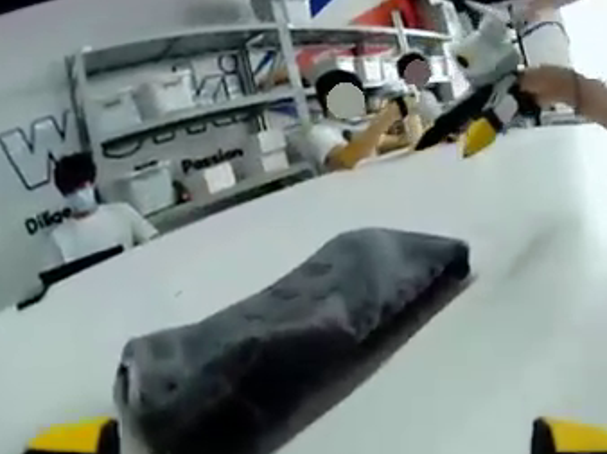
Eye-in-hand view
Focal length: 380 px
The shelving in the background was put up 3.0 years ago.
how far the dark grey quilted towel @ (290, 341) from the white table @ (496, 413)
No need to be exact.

around 0.14 m

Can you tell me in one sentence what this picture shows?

A dark gray rolled or folded cloth lies on a white table, with several people and shelves of white bins in the background.

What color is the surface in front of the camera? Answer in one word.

White

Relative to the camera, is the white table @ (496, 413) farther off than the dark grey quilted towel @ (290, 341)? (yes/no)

no

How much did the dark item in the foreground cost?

The photo doesn't show its price, so I can't tell.

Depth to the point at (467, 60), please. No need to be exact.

around 0.43 m

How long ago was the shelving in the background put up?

It was put up 3.0 years ago.

